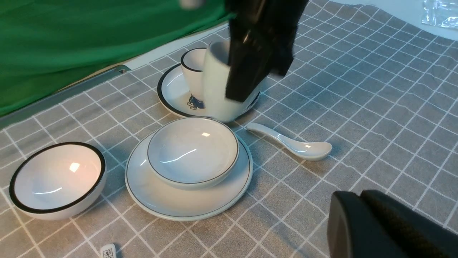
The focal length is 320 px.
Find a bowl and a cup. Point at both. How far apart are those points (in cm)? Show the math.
Bowl: at (59, 178), depth ≈ 43.2 cm
Cup: at (191, 62), depth ≈ 55.6 cm
Difference in the image plane ≈ 24.3 cm
Depth difference = 55.6 - 43.2 = 12.4 cm
Straight-line distance = sqrt(difference in the image plane^2 + depth difference^2) = sqrt(24.3^2 + 12.4^2) = 27.3 cm
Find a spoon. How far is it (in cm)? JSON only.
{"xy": [312, 151], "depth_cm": 49.6}
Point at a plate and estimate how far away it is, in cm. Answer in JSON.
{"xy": [172, 203], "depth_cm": 42.8}
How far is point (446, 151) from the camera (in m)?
0.51
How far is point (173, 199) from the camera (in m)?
0.43
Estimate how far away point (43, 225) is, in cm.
41.3
